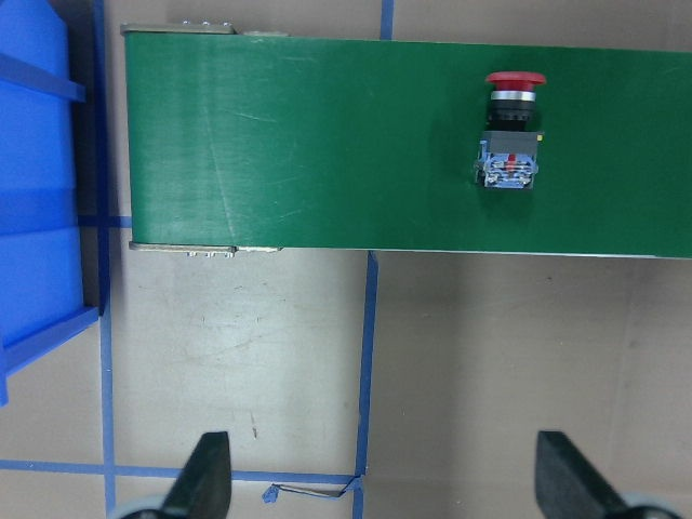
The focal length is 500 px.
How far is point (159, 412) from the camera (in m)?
0.469
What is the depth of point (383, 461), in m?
0.479
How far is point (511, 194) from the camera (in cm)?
37.2
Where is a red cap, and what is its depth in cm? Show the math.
Pixel: (505, 80)
Edges: (487, 81), (545, 81)
Apparent span = 545 − 487 = 58 px
Physical span ≈ 3.9 cm
Distance from the camera = focal length × physical span ÷ apparent span = 500 × 3.9 ÷ 58 = 33.6 cm
